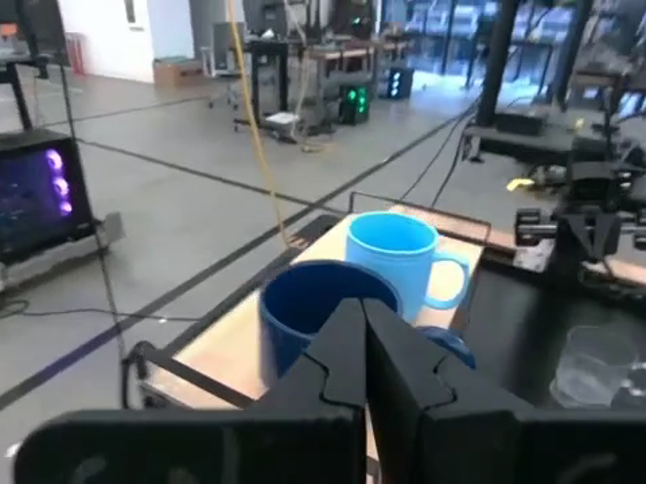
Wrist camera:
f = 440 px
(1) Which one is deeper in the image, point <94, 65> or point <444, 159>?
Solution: Point <94, 65>.
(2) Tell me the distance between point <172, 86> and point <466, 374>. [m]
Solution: That's roughly 6.64 m.
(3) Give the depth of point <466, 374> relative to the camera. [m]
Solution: Looks like 0.07 m.
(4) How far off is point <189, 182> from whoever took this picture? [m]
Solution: Point <189, 182> sits about 3.32 m away.
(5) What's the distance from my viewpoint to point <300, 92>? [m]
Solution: Approximately 4.58 m.
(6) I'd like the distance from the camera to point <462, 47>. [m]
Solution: Roughly 5.42 m from the viewpoint.
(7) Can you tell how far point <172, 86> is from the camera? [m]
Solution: That's 5.99 m.
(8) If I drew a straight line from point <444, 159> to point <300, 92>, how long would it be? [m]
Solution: Close to 1.68 m.
